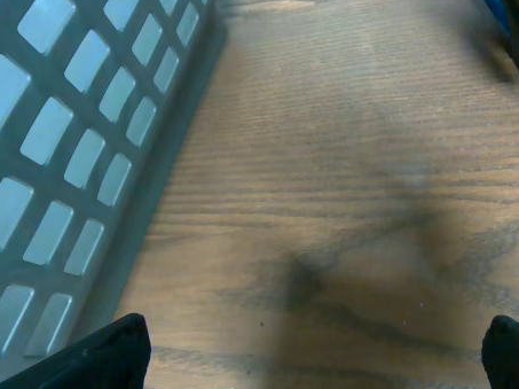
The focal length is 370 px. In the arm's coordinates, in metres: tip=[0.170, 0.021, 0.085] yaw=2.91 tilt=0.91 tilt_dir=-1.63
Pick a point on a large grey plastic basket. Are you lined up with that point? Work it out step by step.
Large grey plastic basket: at (72, 67)
Going straight down, the gripper lands at: (353, 354)
Error right in the image ≈ -0.097 m
Error up in the image ≈ 0.102 m
Image right, in the arm's axes = (cos(yaw), sin(yaw)) = (cos(2.91), sin(2.91)) = (-0.973, 0.230)
Image up, in the arm's axes = (-sin(yaw), cos(yaw)) = (-0.230, -0.973)
Move = error right * image right + error up * image up = -0.097 * (-0.973, 0.230) + 0.102 * (-0.230, -0.973) = (0.071, -0.122) m
New position = tip + move = (0.170, 0.021) + (0.071, -0.122) = (0.241, -0.101) m
Length of the move = sqrt(0.071^2 + (-0.122)^2) = 0.141 m
Lined up (within 0.02 m)? 0.141 >= 0.02, so no
